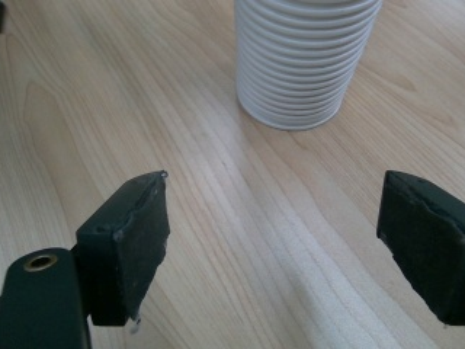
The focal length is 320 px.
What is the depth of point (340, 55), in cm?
15.5
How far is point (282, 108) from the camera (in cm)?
18.5
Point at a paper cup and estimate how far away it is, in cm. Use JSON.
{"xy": [301, 37], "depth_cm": 14.1}
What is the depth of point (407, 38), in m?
0.243
